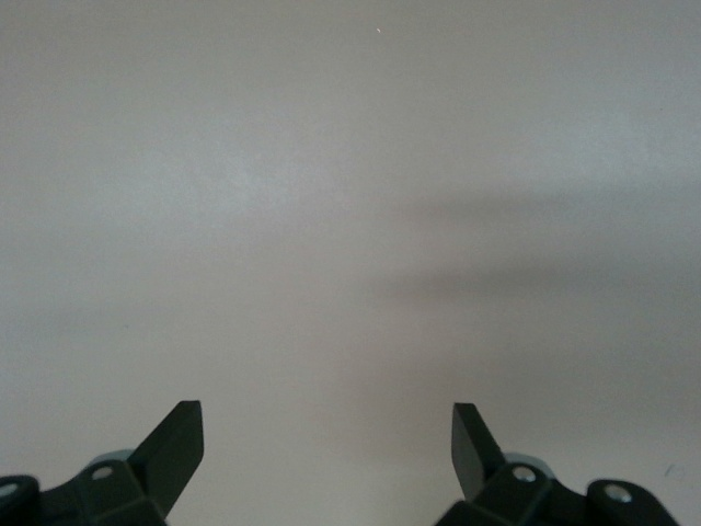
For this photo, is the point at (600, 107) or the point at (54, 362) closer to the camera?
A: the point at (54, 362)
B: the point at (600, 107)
B
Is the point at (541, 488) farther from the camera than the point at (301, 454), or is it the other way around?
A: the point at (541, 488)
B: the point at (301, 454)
B
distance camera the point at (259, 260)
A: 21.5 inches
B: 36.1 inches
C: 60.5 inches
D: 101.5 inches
A
